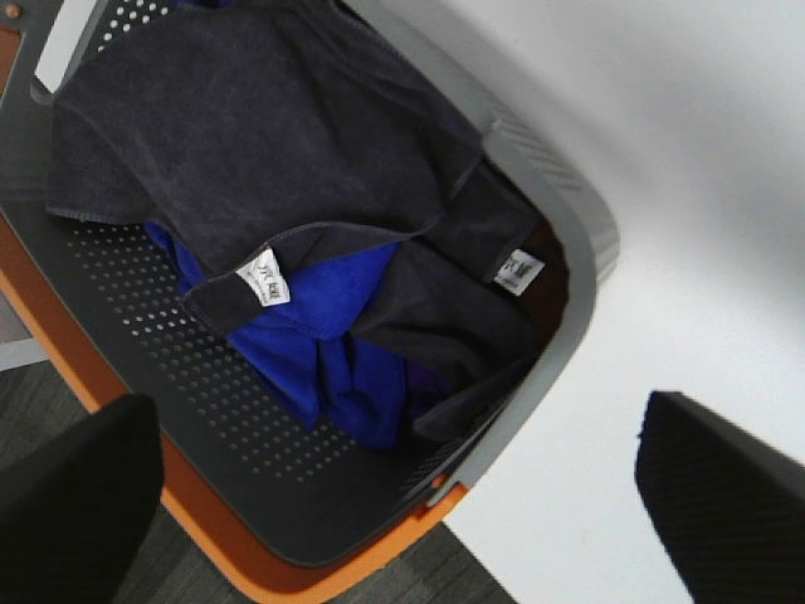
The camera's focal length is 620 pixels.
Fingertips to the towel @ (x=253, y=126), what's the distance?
roughly 30.6 cm

